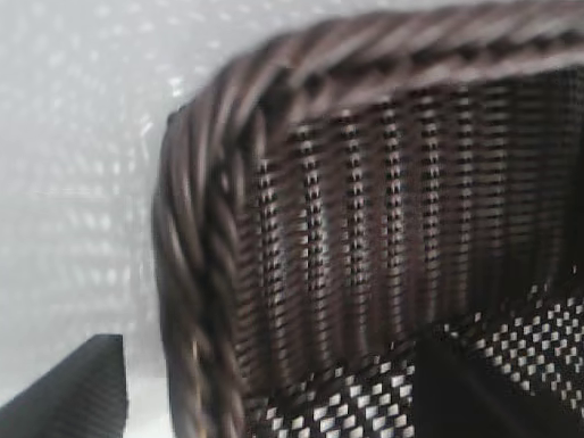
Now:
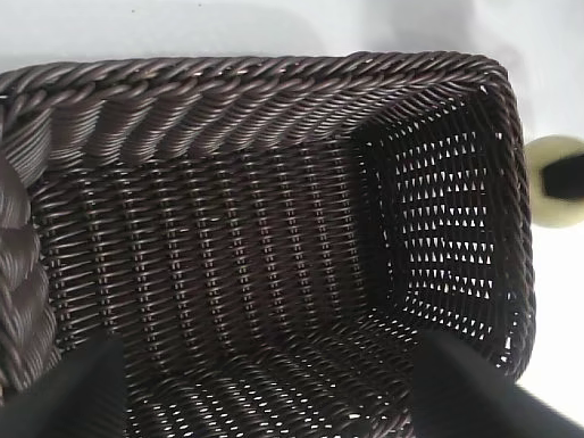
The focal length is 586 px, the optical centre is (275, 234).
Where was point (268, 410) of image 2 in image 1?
hidden
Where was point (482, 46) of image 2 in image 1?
out of view
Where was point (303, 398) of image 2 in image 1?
hidden
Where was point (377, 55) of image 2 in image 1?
out of view
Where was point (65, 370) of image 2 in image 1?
on the gripper
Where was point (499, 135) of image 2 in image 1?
out of view
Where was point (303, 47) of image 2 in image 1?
out of view
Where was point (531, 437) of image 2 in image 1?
on the gripper
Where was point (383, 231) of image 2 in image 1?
out of view
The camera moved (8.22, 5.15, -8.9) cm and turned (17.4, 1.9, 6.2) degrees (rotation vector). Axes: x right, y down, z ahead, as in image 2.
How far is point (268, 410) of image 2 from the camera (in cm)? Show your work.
Same point in image 1: hidden, so can't triangulate
Depth by eye: about 28.8 cm
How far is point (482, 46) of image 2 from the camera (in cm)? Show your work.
Same point in image 1: out of view, so can't triangulate
Depth by eye: about 44.8 cm
